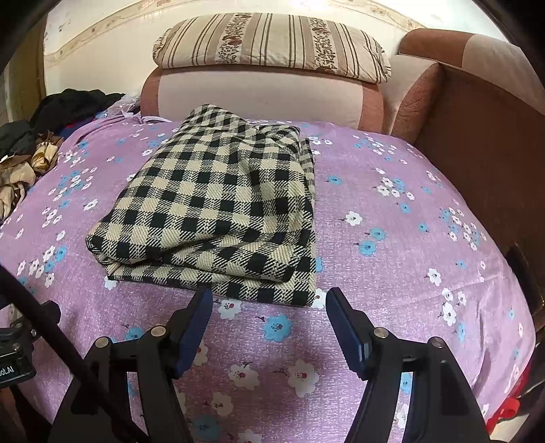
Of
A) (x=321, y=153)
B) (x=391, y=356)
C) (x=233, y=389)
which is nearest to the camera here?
(x=391, y=356)

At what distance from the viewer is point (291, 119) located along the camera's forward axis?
0.54m

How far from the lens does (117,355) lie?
56 millimetres

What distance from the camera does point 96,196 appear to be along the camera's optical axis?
245 mm

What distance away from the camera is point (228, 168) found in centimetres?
19.3

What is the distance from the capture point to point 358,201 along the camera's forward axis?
27.1cm

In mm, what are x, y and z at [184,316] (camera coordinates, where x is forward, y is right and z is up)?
(82, -37, -36)

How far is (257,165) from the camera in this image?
180 millimetres

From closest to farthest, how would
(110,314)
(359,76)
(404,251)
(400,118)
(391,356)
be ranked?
(391,356) → (110,314) → (404,251) → (359,76) → (400,118)

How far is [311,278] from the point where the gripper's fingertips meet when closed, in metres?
0.04

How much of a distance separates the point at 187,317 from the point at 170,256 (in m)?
0.10

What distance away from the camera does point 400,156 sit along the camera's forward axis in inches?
16.66

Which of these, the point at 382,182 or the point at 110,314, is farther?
the point at 382,182

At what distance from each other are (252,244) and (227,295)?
0.152ft

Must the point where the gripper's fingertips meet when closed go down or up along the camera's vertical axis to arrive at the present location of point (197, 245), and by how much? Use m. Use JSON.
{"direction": "up", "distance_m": 0.027}

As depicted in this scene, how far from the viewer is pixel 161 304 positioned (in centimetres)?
14.9

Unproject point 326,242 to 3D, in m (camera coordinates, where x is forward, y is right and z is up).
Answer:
(0.216, 0.061, -0.009)

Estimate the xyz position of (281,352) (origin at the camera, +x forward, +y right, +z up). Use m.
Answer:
(0.133, 0.009, -0.085)

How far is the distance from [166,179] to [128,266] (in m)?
0.09

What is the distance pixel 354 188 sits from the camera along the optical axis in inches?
11.53

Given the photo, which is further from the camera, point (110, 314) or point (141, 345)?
point (110, 314)

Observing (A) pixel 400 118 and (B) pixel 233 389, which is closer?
(B) pixel 233 389

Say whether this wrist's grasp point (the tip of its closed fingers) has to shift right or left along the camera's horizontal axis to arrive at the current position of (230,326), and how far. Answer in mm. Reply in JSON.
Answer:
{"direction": "left", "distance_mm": 29}

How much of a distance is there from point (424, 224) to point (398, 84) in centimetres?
58.1

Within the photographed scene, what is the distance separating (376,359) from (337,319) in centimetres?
3.4

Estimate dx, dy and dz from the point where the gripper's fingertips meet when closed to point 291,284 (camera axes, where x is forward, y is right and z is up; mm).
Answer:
(25, 16, -1)

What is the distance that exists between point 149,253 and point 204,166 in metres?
0.10
